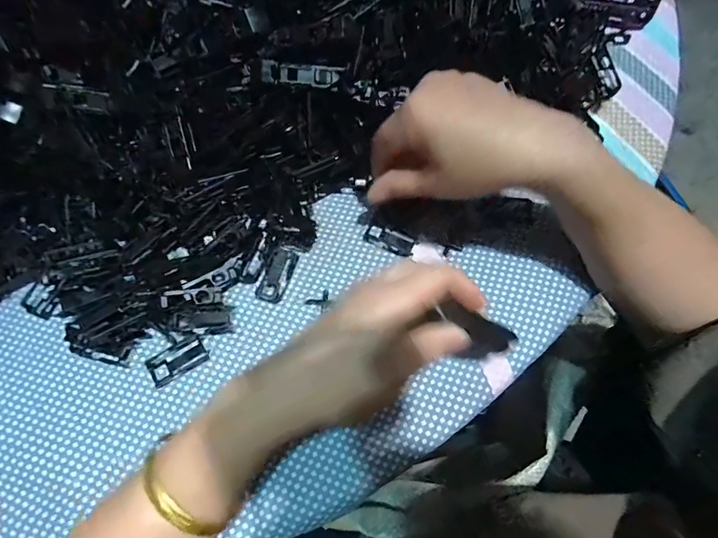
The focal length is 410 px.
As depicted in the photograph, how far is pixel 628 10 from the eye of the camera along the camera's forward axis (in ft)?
1.25

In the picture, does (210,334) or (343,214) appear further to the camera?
(343,214)

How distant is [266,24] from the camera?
0.28 metres

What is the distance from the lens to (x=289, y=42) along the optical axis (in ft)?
0.94

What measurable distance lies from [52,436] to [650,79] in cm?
54.5

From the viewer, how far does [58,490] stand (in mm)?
259

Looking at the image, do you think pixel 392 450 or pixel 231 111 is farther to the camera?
pixel 231 111

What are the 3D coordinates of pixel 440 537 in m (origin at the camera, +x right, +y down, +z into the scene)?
(0.078, 0.255, 0.389)

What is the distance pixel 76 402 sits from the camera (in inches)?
11.00

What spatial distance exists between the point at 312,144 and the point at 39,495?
287mm

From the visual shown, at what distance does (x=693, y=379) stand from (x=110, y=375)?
38.6cm

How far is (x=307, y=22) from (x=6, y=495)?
14.20 inches

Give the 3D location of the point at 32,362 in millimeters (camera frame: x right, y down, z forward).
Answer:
(-225, 65, 293)

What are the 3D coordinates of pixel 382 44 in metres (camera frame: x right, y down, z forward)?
(0.018, -0.161, 0.295)

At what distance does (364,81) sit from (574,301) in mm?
217

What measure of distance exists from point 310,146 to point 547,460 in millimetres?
357

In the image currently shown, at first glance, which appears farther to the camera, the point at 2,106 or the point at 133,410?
the point at 2,106

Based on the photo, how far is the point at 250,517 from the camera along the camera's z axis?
0.25 m

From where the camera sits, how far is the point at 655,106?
351 millimetres

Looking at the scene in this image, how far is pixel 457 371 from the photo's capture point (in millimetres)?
274

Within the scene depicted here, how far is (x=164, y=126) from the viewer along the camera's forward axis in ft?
0.96
